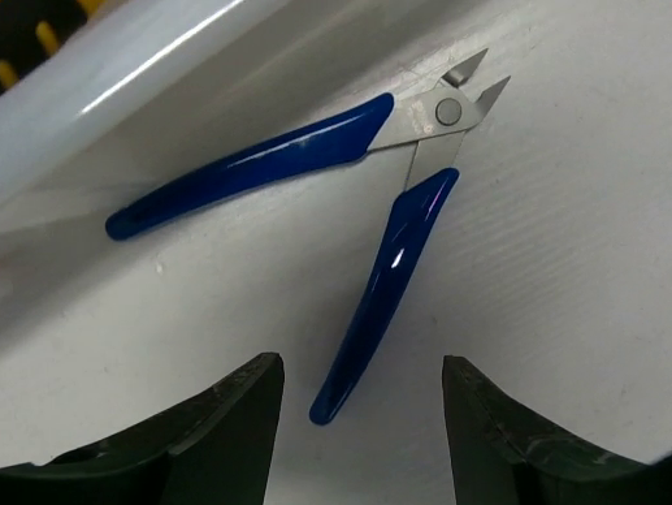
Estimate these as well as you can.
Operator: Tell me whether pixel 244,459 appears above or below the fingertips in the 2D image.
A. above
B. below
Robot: B.
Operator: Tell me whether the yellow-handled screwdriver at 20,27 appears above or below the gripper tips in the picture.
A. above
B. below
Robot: A.
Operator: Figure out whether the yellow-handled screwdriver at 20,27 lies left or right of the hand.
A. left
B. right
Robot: A.
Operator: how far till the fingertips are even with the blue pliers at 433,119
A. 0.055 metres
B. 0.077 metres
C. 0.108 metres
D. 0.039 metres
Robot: A.
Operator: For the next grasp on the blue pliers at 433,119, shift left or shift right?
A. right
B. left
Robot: A.
